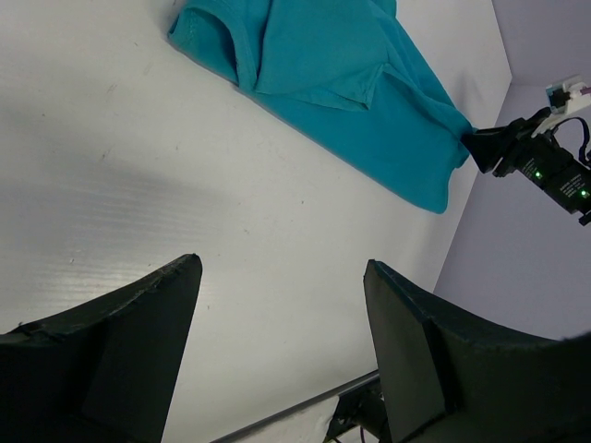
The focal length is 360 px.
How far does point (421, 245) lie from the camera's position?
0.707m

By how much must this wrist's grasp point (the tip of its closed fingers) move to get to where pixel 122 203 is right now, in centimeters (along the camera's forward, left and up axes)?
(9.0, 10.9, 3.1)

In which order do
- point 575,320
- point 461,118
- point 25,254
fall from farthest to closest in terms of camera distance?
point 575,320 > point 461,118 > point 25,254

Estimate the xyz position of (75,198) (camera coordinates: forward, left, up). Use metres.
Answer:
(0.217, 0.133, 0.016)

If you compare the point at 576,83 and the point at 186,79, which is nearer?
the point at 186,79

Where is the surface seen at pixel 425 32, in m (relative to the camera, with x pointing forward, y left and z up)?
(0.465, -0.168, 0.249)

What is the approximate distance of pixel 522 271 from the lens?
0.805 metres

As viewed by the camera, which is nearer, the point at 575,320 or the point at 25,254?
the point at 25,254

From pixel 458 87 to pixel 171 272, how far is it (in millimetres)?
628

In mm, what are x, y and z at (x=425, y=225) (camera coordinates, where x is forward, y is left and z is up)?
(685, -245, -1)

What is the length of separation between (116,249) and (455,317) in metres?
0.227

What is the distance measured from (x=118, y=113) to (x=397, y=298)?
7.95 inches

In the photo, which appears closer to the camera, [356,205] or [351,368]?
[356,205]

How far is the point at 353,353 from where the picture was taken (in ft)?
2.028

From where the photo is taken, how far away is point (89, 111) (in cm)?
20.8

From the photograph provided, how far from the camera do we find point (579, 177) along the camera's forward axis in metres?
0.483

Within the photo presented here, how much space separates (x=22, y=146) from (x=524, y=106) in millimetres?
972

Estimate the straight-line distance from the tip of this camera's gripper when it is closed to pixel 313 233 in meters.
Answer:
0.268

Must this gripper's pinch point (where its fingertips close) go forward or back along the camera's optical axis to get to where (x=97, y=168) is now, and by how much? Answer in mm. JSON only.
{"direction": "forward", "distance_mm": 71}

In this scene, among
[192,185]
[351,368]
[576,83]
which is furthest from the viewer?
[351,368]

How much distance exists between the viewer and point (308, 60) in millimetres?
285

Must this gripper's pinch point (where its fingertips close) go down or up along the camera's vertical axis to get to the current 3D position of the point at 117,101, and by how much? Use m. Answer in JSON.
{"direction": "up", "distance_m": 0.092}

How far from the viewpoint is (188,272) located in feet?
0.448

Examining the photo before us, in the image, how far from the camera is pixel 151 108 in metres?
0.234

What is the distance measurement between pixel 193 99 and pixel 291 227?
0.563 feet

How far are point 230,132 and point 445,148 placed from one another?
0.417 meters

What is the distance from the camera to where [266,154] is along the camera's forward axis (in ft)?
1.061
